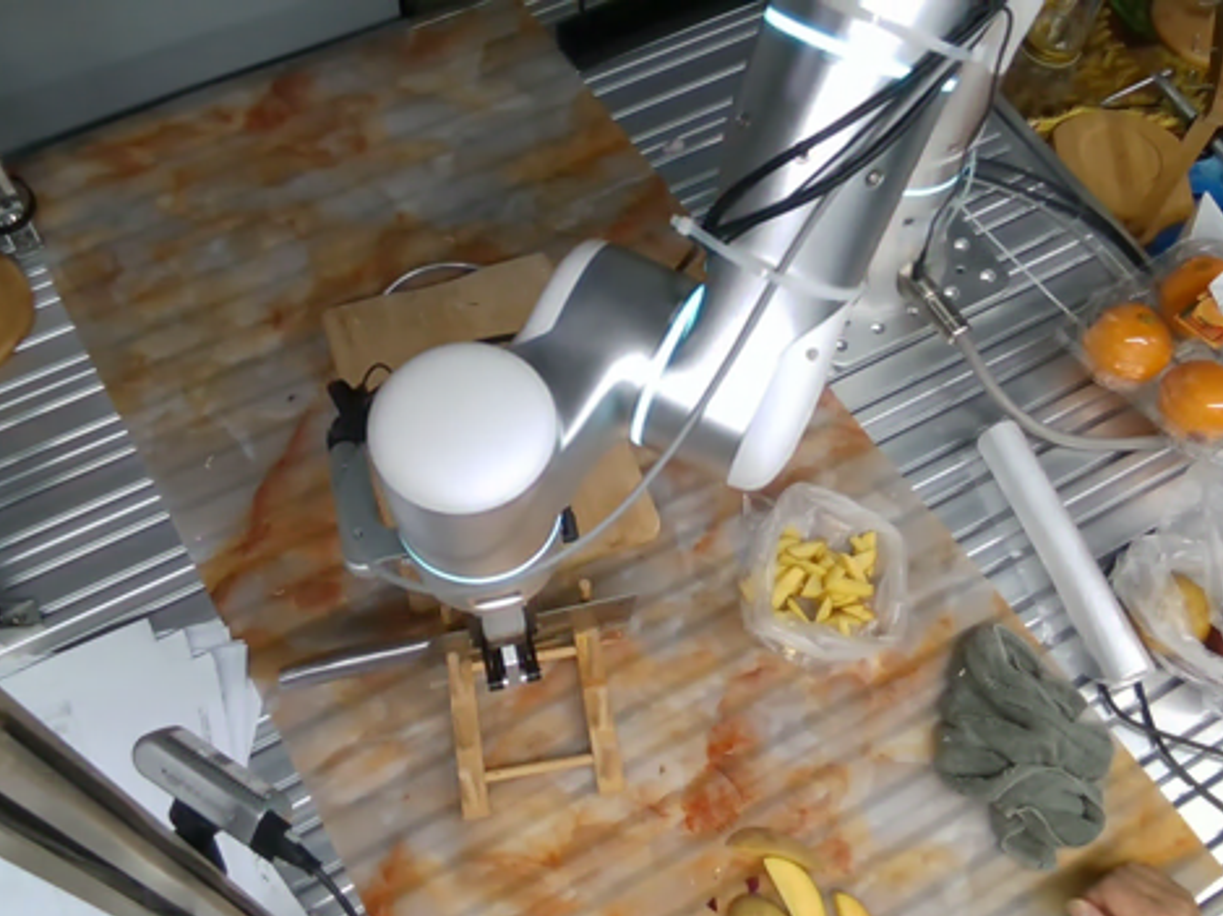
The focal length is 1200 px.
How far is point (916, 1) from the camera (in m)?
0.55
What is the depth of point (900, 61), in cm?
56.0
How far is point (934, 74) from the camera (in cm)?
57.0
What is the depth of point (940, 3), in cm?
54.9
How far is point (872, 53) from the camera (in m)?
0.56
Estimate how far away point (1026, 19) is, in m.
0.90
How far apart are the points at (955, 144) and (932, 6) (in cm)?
51.4
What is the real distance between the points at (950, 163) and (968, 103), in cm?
7.3
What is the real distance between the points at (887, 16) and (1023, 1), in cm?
40.1
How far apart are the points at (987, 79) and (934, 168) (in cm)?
9.9
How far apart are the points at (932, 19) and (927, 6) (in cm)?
0.7
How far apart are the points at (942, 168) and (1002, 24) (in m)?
0.17
